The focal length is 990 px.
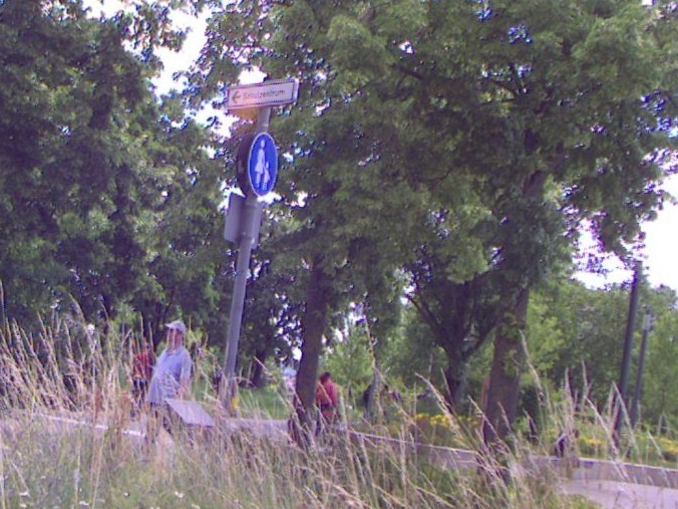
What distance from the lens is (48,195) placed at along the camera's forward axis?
17.7 m

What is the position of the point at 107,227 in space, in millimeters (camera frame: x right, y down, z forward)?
(-4761, -578, 20166)

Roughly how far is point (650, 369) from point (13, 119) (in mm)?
36335

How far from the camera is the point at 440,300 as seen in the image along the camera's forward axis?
96.0ft

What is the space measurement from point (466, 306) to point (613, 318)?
51778mm

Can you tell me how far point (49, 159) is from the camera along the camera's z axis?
812 inches

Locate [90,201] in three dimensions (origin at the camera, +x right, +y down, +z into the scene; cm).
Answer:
(-455, -98, 1789)

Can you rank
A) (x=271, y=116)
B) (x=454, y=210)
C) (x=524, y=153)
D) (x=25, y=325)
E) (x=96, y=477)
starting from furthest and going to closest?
(x=25, y=325)
(x=454, y=210)
(x=524, y=153)
(x=271, y=116)
(x=96, y=477)

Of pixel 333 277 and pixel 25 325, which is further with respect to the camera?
pixel 25 325

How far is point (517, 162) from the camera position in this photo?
12.5 m

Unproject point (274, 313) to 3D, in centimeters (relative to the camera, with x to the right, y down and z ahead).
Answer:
(-349, 304, 5360)

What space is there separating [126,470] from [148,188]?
49.7ft

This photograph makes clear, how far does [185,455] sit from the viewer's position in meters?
5.96

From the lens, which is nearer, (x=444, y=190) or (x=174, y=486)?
(x=174, y=486)

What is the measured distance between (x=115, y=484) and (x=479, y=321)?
24.8m

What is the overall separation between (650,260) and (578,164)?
48.7 ft

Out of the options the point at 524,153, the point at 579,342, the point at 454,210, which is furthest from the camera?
the point at 579,342

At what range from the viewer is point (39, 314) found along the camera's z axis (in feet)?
58.6

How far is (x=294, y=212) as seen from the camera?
12.3 metres

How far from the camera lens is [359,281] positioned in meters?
17.3

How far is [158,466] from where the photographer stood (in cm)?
539

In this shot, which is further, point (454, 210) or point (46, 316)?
point (46, 316)

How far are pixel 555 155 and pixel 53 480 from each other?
922cm
